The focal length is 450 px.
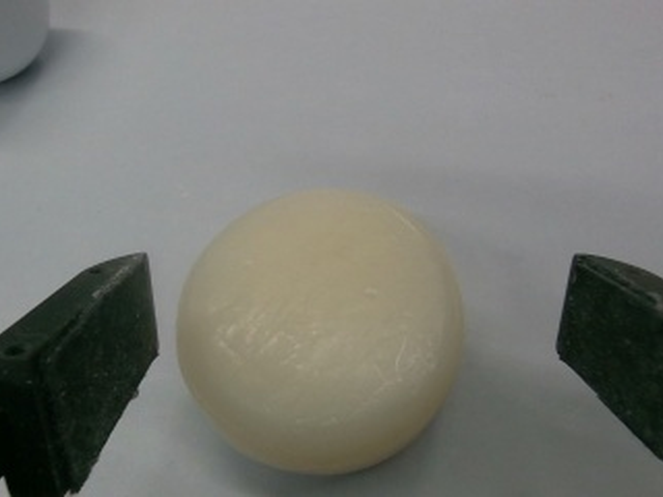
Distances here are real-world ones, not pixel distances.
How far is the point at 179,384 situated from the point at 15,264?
3.38 inches

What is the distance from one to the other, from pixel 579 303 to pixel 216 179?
0.422 feet

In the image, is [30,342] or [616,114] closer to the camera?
[30,342]

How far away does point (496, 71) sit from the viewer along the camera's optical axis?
0.177 metres

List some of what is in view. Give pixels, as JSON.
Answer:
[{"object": "cream soap bar", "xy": [318, 330]}]

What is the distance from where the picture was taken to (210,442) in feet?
0.394

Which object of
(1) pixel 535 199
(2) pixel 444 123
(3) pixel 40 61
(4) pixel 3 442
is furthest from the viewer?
(3) pixel 40 61

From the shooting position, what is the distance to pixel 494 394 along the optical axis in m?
0.116

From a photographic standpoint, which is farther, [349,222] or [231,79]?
[231,79]

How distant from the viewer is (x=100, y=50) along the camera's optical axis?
0.753ft

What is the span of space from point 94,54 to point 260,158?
0.423 feet

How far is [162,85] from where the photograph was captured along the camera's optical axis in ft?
0.673

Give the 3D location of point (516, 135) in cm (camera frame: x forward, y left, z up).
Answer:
(15.9, -6.5, 4.0)

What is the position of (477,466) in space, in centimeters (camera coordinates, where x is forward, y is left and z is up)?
(10.9, -3.5, -5.3)

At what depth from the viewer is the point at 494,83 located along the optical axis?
0.569 feet

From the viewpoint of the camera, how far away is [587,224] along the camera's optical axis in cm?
13.7

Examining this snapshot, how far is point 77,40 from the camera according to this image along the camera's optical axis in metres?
0.238

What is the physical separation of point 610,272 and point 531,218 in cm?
6.6
